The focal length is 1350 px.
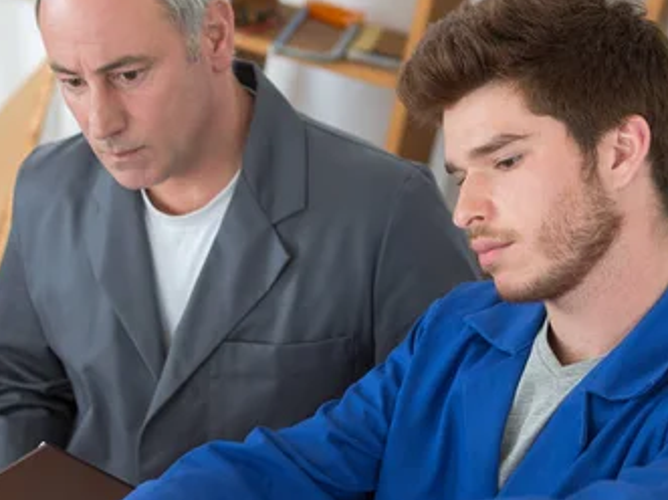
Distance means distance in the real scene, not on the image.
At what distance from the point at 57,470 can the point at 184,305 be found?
44 cm

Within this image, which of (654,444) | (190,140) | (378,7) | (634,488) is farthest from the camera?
(378,7)

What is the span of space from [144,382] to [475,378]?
0.52 metres

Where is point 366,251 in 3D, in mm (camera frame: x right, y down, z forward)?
(37, 1, 1586)

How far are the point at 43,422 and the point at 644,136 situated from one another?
2.73ft

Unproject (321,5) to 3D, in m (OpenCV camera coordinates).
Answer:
(-0.03, -0.53, 2.95)

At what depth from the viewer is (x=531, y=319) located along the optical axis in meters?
1.23

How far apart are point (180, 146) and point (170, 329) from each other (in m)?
0.23

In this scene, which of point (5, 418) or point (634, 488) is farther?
point (5, 418)

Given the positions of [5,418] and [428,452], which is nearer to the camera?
[428,452]

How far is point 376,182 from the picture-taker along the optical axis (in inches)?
63.6

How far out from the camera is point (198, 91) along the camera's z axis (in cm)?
153

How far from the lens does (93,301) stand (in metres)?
1.61

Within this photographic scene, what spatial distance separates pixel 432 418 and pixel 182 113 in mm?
485

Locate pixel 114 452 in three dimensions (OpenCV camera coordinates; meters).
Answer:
(-0.26, 0.24, 1.60)

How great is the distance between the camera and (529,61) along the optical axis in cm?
113

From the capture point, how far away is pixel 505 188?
1.12m

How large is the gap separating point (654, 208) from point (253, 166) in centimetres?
54

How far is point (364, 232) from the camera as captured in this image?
159 centimetres

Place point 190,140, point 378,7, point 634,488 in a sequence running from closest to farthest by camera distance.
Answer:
point 634,488
point 190,140
point 378,7

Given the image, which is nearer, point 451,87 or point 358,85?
point 451,87

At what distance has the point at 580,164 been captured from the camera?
114cm

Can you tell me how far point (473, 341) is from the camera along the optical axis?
1.25m
